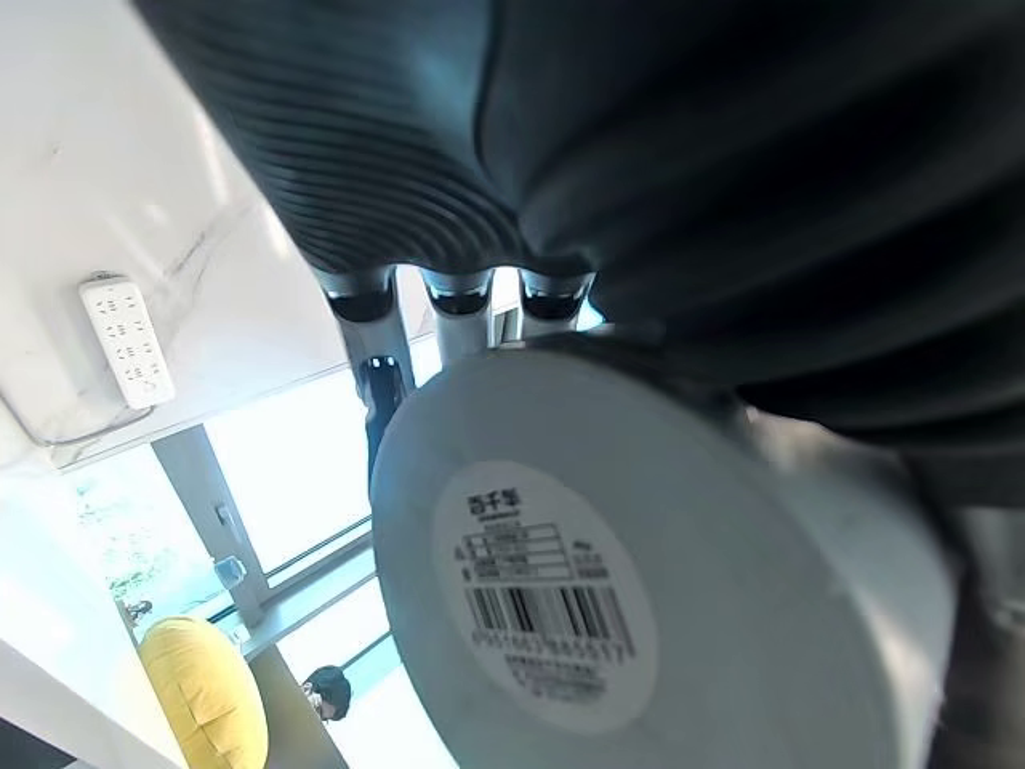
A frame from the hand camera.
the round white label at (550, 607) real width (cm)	5.0
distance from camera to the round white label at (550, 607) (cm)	8.6
